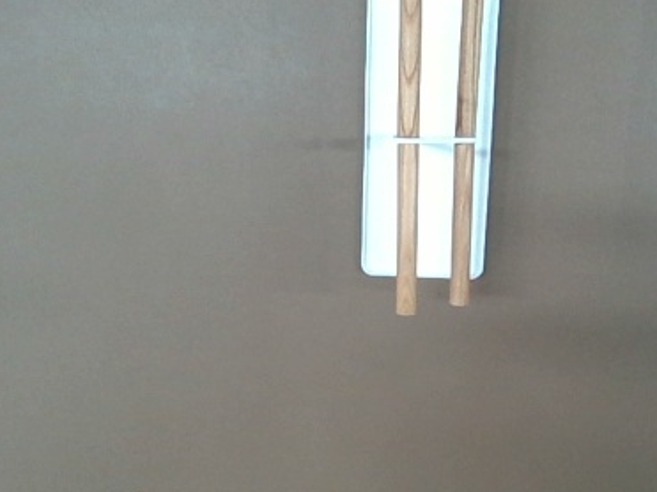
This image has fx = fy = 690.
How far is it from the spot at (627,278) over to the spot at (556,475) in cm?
19.6 cm
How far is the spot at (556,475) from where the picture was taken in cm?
61.5 cm
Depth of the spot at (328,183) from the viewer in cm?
59.9 cm
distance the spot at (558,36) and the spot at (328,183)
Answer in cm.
22.6 cm
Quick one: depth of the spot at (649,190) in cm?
56.5 cm
